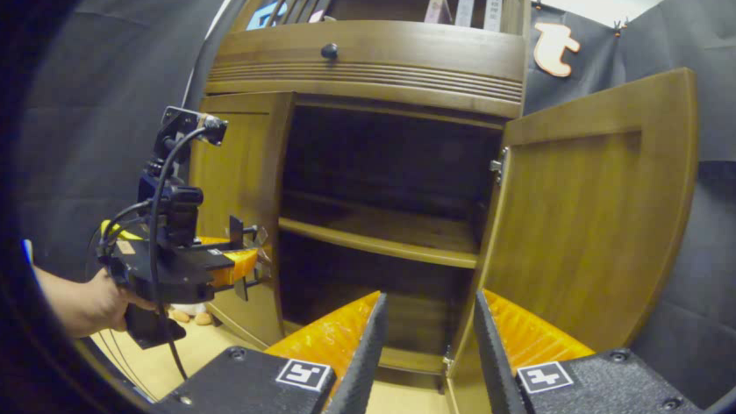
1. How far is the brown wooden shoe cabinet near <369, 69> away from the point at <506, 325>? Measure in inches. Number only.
14.9
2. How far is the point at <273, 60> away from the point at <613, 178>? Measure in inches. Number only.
19.1
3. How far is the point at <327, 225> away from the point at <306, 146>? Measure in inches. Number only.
14.0
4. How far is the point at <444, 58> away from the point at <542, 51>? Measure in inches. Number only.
30.8
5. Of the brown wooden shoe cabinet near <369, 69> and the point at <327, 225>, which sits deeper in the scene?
point at <327, 225>
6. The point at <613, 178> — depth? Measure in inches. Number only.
4.5
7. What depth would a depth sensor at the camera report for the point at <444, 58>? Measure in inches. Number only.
12.8
